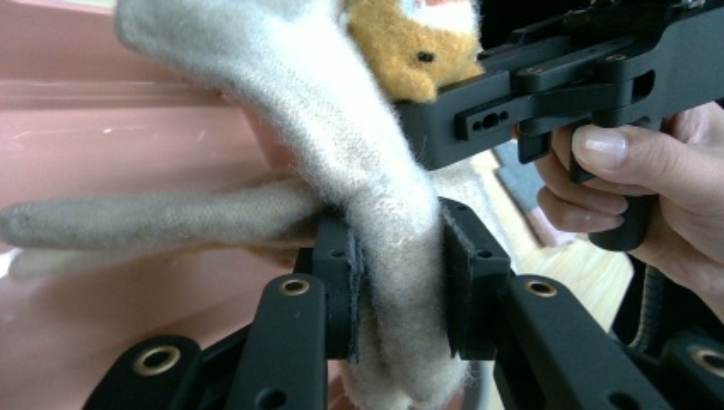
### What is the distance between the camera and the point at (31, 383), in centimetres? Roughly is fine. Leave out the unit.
16

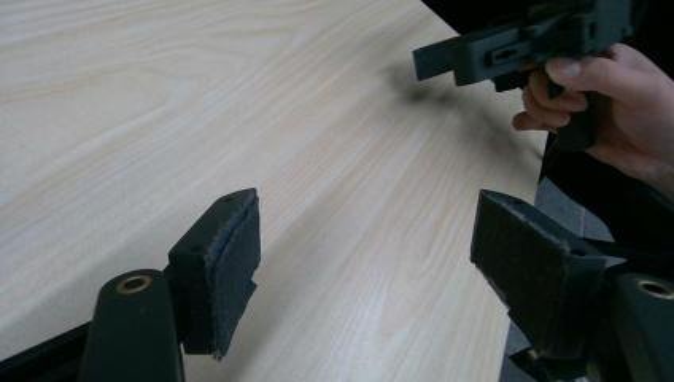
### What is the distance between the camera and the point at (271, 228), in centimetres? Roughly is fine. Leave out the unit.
17

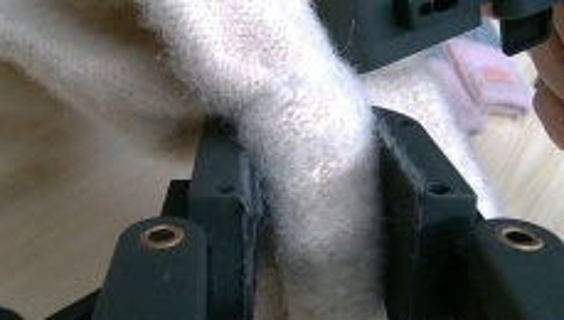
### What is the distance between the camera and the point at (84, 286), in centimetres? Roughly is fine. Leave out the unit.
17

